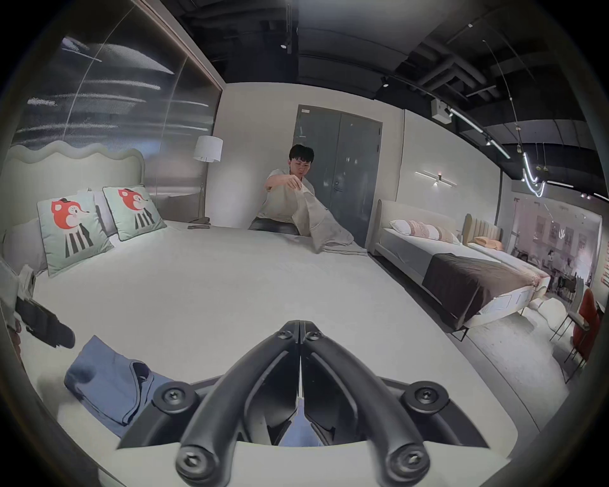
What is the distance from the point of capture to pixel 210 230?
1.117 metres

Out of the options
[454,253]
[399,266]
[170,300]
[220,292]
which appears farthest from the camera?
[399,266]

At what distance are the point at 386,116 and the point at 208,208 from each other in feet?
11.234

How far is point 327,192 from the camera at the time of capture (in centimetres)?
275.8

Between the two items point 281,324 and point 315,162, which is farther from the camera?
point 315,162

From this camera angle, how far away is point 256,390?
0.052 metres

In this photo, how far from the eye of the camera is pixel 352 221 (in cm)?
292.0

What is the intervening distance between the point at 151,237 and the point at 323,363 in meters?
1.191

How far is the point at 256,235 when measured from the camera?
1140 millimetres

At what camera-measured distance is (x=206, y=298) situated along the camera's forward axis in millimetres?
443

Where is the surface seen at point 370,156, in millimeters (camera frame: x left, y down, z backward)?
(-1082, -1445, -2624)

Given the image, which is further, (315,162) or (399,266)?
(315,162)

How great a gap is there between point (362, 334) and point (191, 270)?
598mm

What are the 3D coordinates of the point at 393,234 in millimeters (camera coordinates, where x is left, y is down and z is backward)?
(-1244, -140, -2331)

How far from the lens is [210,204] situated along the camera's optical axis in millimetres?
2621

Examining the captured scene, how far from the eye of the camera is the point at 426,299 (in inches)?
58.72

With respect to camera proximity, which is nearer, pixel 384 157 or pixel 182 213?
pixel 182 213

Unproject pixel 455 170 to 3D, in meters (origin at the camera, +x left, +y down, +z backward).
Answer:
(-3.103, -1.535, -2.657)

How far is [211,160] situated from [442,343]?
266.2 cm

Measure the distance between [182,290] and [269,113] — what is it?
2.935 metres

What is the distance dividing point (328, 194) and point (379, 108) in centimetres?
186.5

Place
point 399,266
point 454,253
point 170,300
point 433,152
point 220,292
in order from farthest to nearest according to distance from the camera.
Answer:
point 433,152, point 399,266, point 454,253, point 220,292, point 170,300

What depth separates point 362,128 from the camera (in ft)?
8.156
